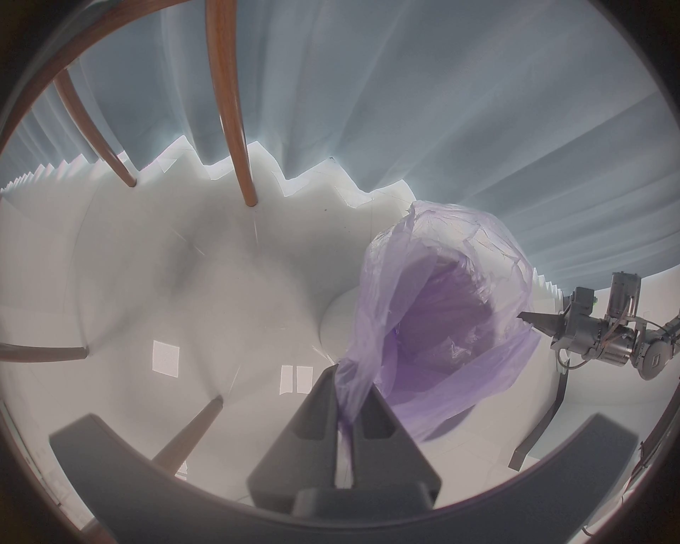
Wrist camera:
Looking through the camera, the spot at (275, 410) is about 12.4 in away.
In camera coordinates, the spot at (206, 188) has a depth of 14.8 in.
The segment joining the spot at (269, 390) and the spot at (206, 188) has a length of 19.5 in.
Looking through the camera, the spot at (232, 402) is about 11.5 in away.
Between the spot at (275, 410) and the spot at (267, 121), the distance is 24.1 in.
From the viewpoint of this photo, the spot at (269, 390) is 12.7 in away.
